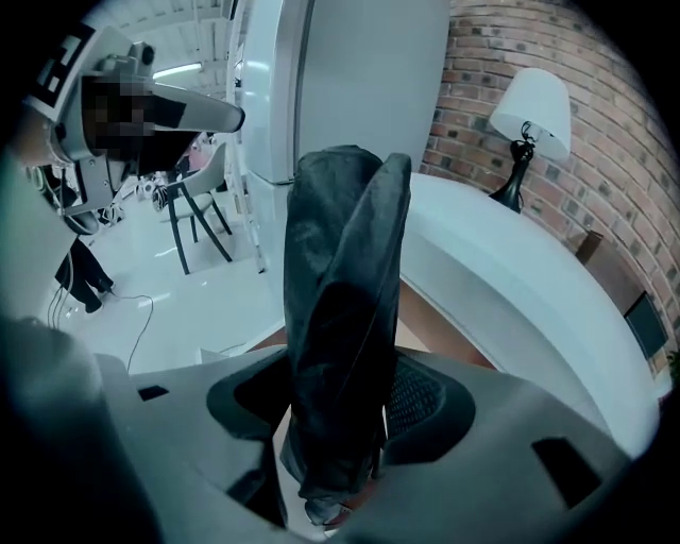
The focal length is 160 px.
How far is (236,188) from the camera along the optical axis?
652mm

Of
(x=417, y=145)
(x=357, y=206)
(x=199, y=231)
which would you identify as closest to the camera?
(x=357, y=206)

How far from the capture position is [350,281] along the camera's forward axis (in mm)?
61

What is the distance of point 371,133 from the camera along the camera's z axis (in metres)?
0.333

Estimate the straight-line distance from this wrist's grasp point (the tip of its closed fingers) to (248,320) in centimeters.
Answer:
83.2

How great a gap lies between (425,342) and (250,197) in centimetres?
81.2

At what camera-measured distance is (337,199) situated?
0.204 feet

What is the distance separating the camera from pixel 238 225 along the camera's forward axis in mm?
1298

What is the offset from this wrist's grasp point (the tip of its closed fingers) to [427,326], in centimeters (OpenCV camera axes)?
(14.5, 3.5, 11.9)

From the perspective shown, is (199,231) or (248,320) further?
(199,231)

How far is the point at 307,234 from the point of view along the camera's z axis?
65 mm

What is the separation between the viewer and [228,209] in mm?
1496

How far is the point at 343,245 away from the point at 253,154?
50.5cm

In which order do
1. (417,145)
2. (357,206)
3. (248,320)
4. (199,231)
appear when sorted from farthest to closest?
(199,231) > (248,320) > (417,145) > (357,206)

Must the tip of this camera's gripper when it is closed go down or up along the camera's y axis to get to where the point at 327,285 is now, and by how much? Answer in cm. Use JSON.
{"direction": "up", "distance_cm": 4.7}

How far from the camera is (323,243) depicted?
2.50 inches

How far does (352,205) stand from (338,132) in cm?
36.5

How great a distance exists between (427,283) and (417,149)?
1.835ft

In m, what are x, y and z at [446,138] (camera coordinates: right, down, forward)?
(0.398, -0.488, 0.428)

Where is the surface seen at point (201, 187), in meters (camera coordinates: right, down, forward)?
(-0.773, -0.466, 0.678)

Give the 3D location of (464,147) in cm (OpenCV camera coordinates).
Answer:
(43.9, -43.1, 39.2)

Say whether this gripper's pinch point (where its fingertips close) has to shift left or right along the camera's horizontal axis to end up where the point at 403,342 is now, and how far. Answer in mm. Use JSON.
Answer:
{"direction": "right", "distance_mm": 123}

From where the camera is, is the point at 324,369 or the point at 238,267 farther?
the point at 238,267

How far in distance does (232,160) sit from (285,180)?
0.551 m

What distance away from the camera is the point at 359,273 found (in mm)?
60

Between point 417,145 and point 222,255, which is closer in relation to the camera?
point 417,145

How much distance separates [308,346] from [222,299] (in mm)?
1025
